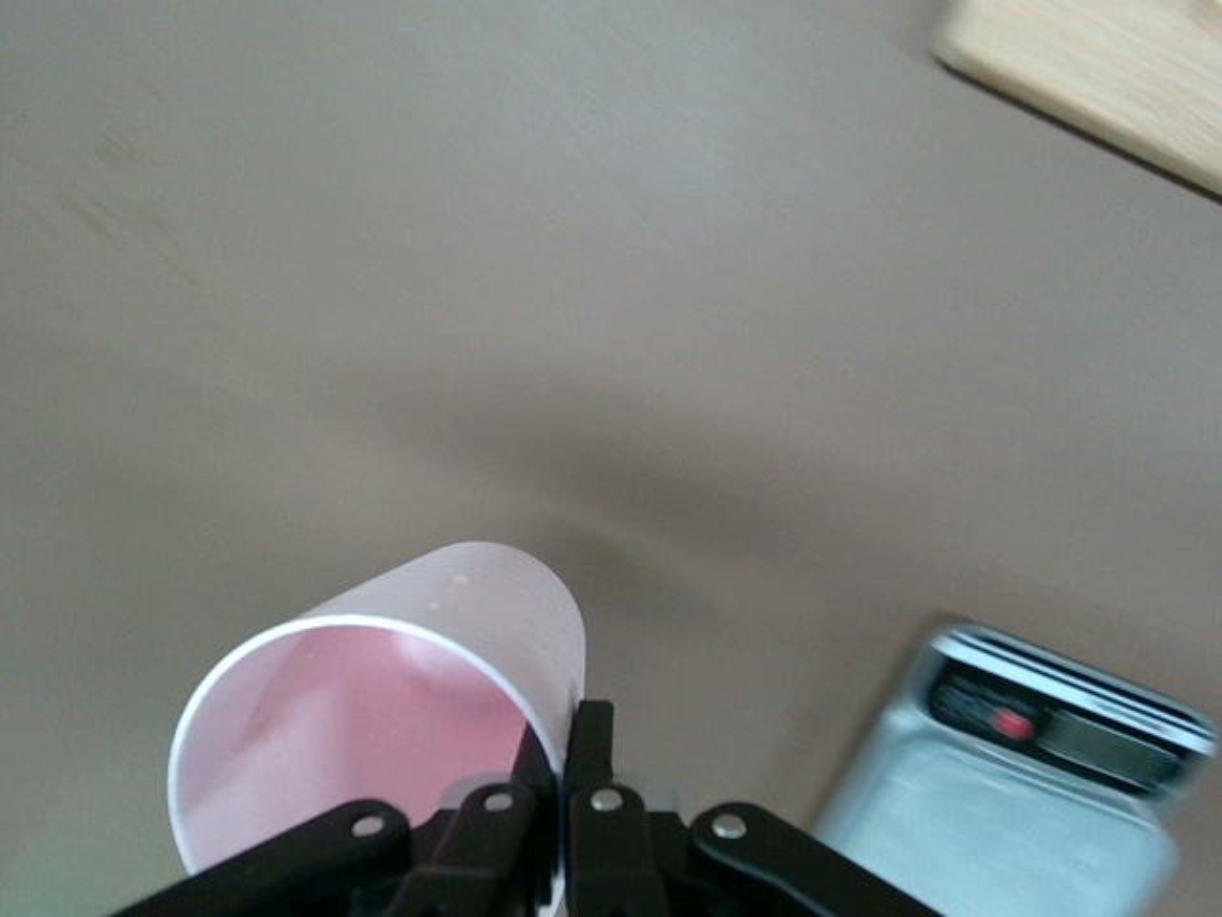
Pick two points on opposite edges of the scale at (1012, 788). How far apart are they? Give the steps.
Actual size ≈ 14.9 cm
Edge pixels: (872, 734), (1174, 852)
Size in the image = √((1174 − 872)² + (852 − 734)²) = 324 px
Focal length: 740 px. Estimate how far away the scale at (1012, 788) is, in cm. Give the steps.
Depth = focal length × actual size / size in the image = 740 × 14.9 / 324 = 34.0 cm
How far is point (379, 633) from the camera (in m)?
0.22
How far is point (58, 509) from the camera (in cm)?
33.8
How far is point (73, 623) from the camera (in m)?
0.35
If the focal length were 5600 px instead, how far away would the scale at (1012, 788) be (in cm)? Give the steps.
Depth = focal length × actual size / size in the image = 5600 × 14.9 / 324 = 257.5 cm
